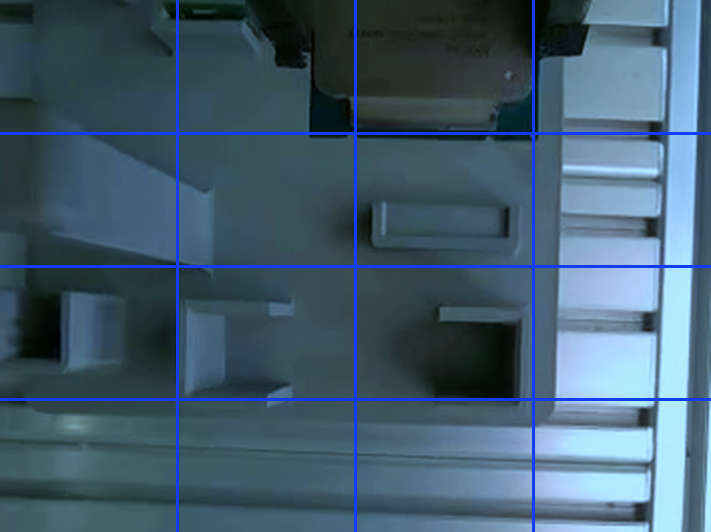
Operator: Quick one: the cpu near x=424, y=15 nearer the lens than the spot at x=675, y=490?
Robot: Yes
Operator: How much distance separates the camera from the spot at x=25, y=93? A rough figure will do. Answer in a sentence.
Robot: Along the camera's viewing axis, the spot at x=25, y=93 is 14 inches out.
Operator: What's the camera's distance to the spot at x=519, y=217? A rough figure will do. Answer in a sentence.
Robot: The spot at x=519, y=217 is at a depth of 12 inches.
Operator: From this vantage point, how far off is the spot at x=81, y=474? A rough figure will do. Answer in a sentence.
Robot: From the look of it, the spot at x=81, y=474 is 14 inches from the camera.
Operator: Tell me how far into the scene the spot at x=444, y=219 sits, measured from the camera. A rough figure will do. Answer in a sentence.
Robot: In this image, the depth of the spot at x=444, y=219 is roughly 12 inches.
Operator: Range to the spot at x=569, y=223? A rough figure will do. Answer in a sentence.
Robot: From the look of it, the spot at x=569, y=223 is 13 inches from the camera.
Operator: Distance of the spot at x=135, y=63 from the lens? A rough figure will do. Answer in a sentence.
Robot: The range from the camera to the spot at x=135, y=63 is 14 inches.
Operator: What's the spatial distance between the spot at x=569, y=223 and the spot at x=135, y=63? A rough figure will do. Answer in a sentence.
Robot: distance from the spot at x=569, y=223 to the spot at x=135, y=63 is roughly 7 inches
